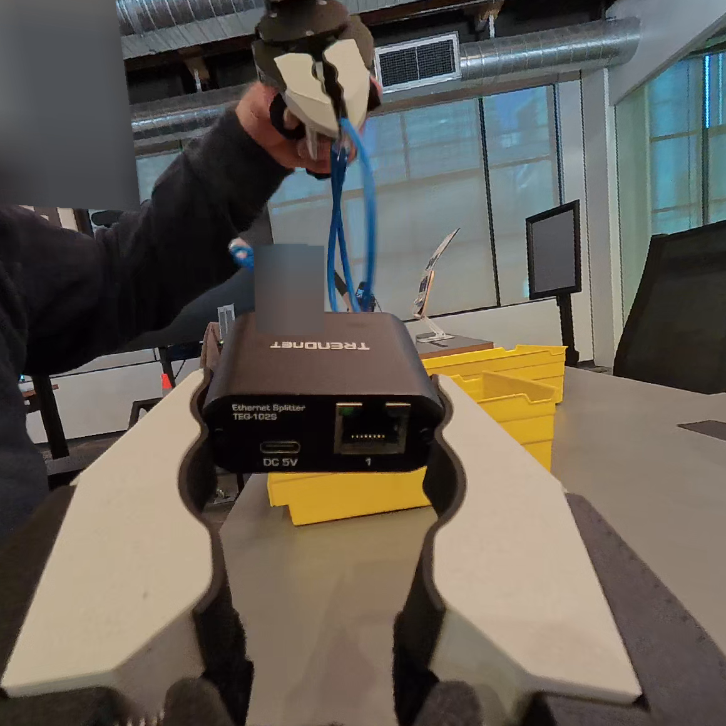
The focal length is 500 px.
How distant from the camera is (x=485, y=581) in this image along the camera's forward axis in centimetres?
7.2

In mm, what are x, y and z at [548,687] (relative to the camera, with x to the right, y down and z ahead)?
(22, 40, 59)

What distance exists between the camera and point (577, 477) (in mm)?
544

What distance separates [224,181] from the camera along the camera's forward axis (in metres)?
0.506

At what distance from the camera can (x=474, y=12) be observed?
479.3cm

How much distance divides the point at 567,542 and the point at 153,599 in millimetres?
64

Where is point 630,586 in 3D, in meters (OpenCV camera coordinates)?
(0.039, 0.033, 0.073)

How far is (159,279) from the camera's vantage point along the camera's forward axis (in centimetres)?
53.7

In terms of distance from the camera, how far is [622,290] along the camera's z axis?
5.318 metres

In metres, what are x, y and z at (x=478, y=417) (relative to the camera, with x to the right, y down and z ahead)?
(0.025, 0.014, 0.113)

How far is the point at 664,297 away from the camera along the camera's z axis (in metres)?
1.511

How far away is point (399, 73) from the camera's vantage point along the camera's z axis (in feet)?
14.715

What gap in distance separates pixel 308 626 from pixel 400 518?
18.3cm

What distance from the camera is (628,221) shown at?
17.300 ft
